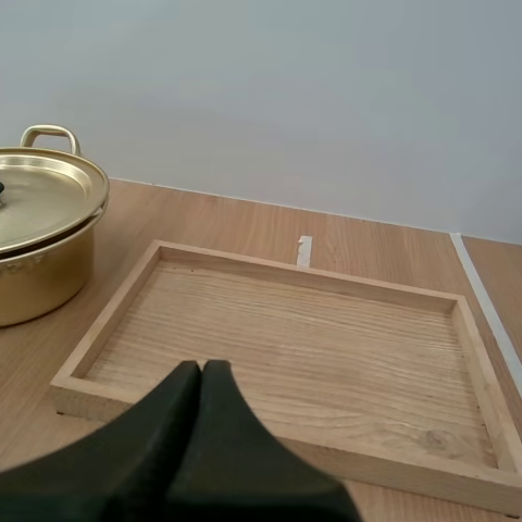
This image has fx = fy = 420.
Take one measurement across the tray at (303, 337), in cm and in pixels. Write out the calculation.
Actual size ≈ 25.9 cm
Opposite edges: (96, 320), (508, 410)
Apparent size = √((508 - 96)² + (410 - 320)²) = 422 px
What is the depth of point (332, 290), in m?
0.346
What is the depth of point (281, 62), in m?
0.402
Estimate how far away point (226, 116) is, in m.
0.441
